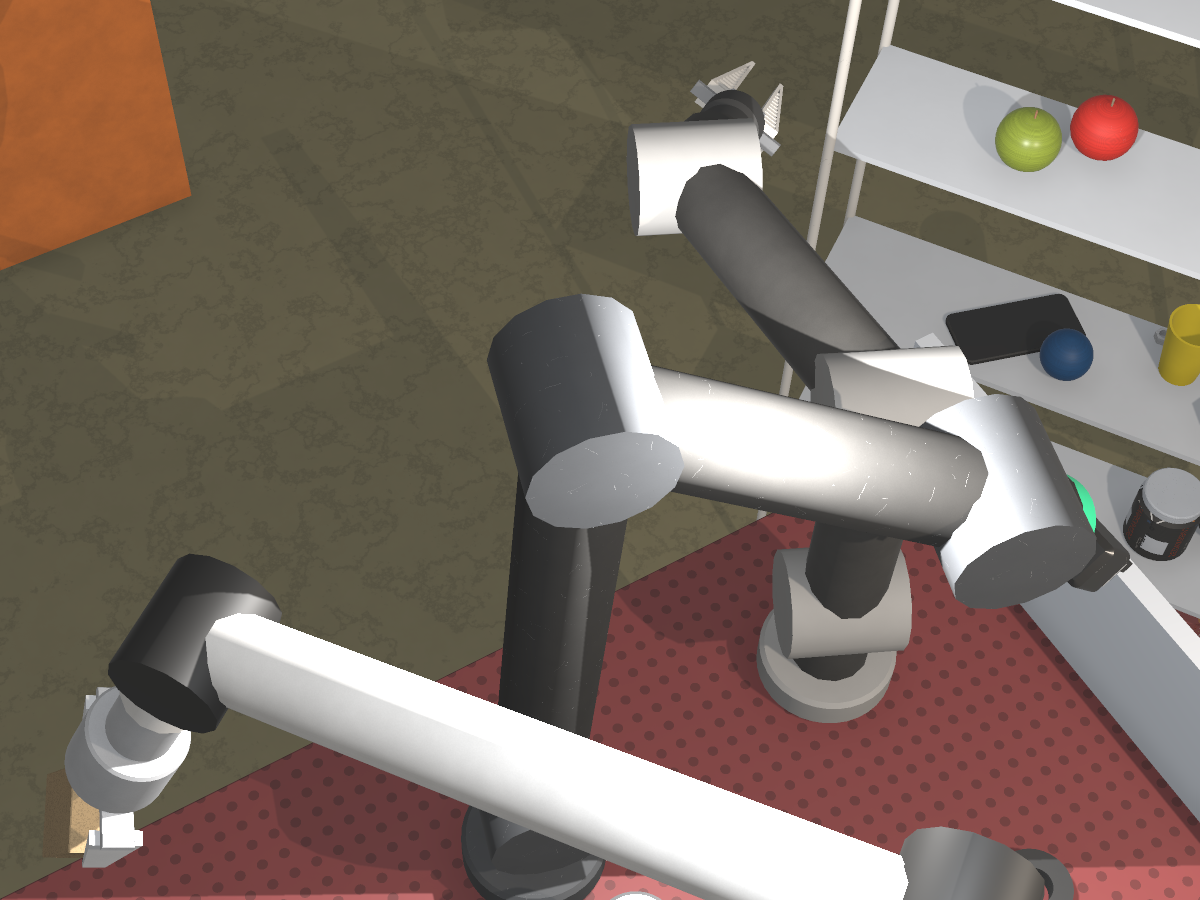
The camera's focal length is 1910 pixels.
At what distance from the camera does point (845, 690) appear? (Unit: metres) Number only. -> 1.69
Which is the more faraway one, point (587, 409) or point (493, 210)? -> point (493, 210)
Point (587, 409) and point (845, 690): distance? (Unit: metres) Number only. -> 0.70
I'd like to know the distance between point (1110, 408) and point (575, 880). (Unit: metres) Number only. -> 1.03
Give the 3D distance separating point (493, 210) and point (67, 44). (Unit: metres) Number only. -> 0.75
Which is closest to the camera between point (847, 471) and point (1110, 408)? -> point (847, 471)
